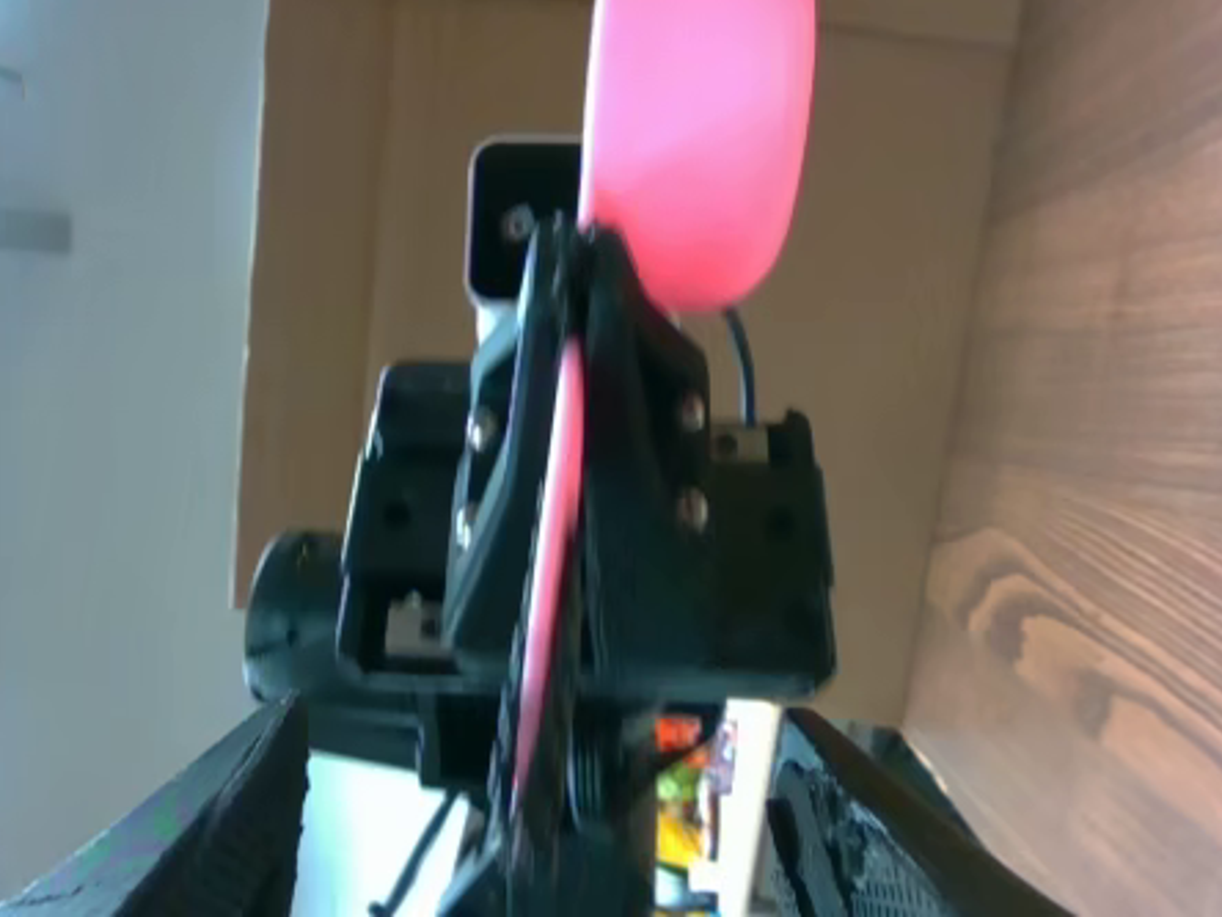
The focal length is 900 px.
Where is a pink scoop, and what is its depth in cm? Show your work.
Position in the image: (700, 53)
Edges: (588, 109), (805, 123)
Size in the image = √((805 - 588)² + (123 - 109)²) = 217 px
Actual size ≈ 3.2 cm
Distance = focal length × actual size / size in the image = 900 × 3.2 / 217 = 13.3 cm
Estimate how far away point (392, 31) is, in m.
0.865
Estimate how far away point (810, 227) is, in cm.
85.6
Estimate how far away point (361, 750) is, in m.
0.280
